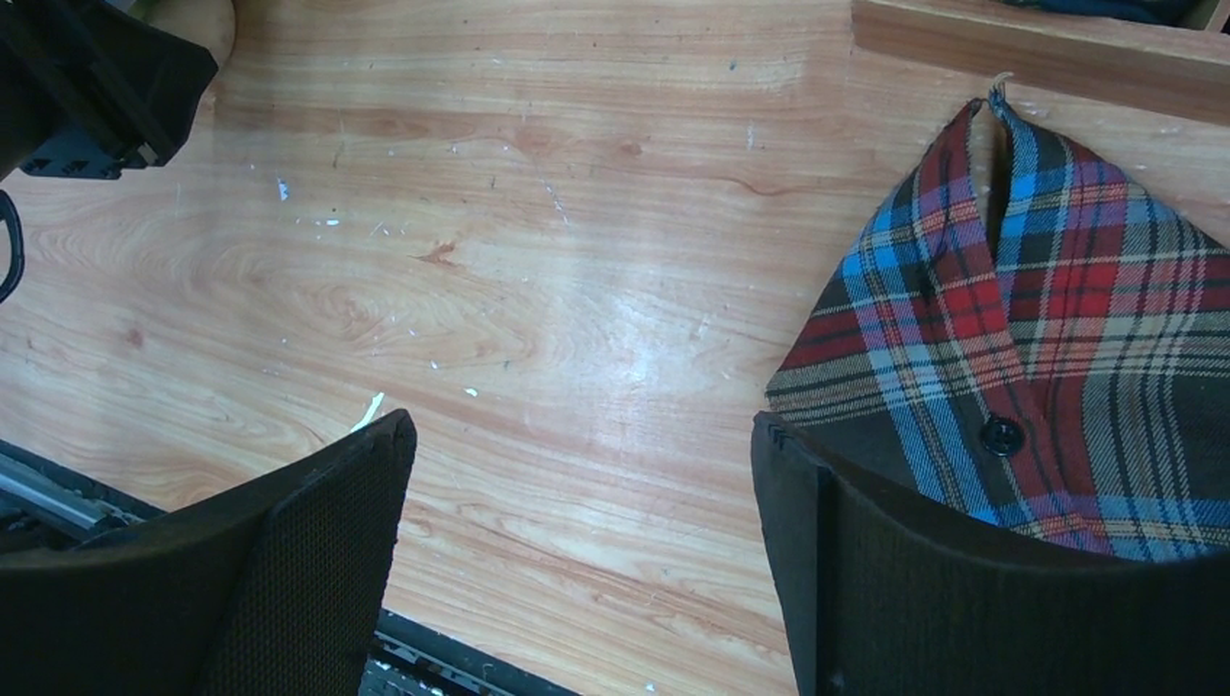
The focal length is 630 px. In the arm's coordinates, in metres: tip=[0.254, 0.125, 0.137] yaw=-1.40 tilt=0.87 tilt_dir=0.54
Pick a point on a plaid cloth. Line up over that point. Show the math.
Plaid cloth: pixel (1005, 373)
Where the gripper would land: (712, 372)
Error right in the picture ≈ 0.105 m
Error up in the picture ≈ 0.006 m
Picture right, in the arm's axes = (cos(yaw), sin(yaw)) = (cos(-1.40), sin(-1.40)) = (0.170, -0.985)
Picture up, in the arm's axes = (-sin(yaw), cos(yaw)) = (0.985, 0.170)
Move = error right × picture right + error up × picture up = 0.105 × (0.170, -0.985) + 0.006 × (0.985, 0.170) = (0.024, -0.102) m
Goal = tip + move = (0.254, 0.125) + (0.024, -0.102) = (0.278, 0.023) m
Length of the move = √(0.024² + (-0.102)²) = 0.105 m
Lined up before the move (within 0.02 m)? 0.105 ≥ 0.02, so no
